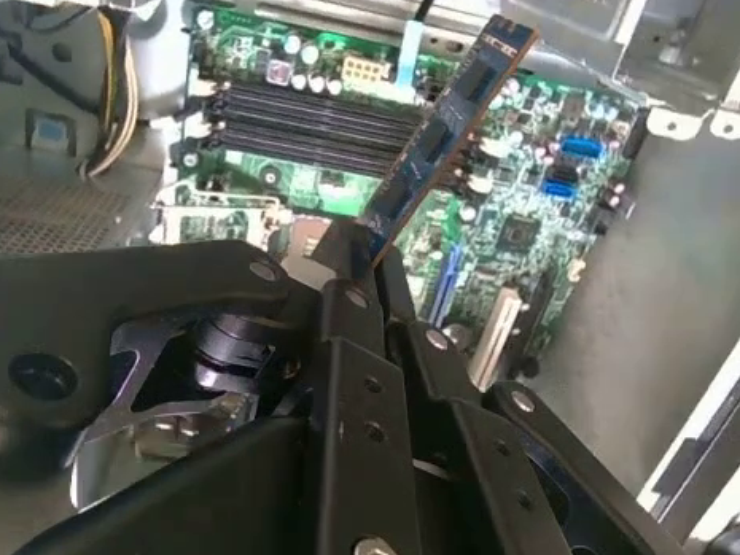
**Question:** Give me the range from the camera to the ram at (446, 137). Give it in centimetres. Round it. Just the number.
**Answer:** 14

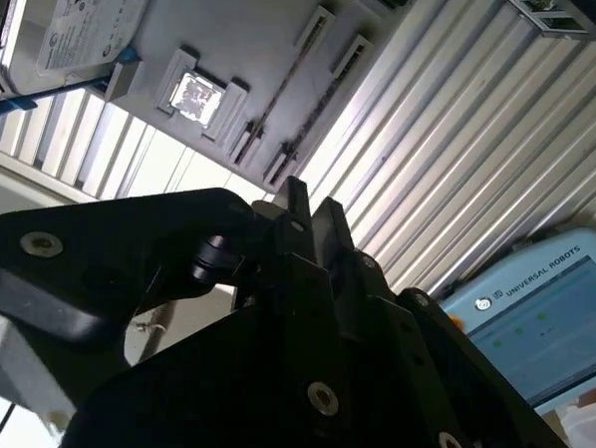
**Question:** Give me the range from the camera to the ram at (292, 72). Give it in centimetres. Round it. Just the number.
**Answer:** 32

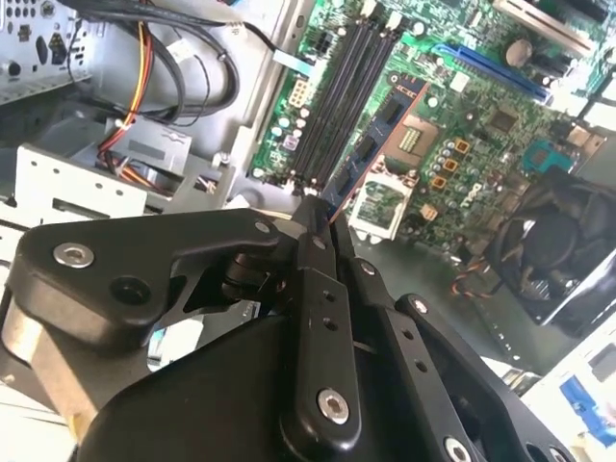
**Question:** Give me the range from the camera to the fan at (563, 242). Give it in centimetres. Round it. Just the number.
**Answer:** 27

